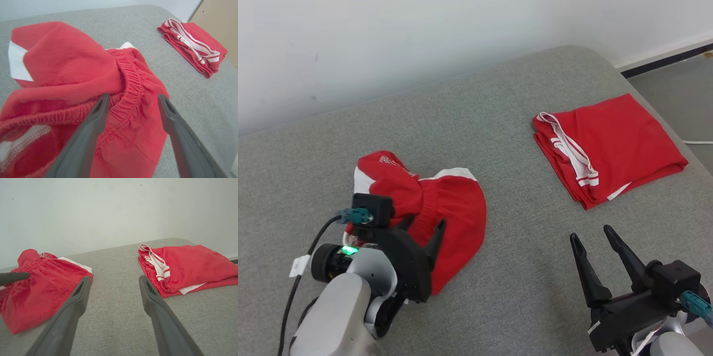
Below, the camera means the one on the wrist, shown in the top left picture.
Input: Determine whether the spot at pixel (231, 87) is positioned at a distance of less than 5 inches from the camera. (yes/no)
Output: no
Input: Determine whether the spot at pixel (77, 13) is positioned at a distance of less than 6 inches from the camera. (yes/no)
Output: no
Input: Determine whether the spot at pixel (235, 154) is positioned at a distance of less than 16 inches from the camera. (yes/no)
Output: yes
Input: Determine whether the spot at pixel (158, 22) is positioned at a distance of less than 28 inches from the camera. (yes/no)
Output: yes
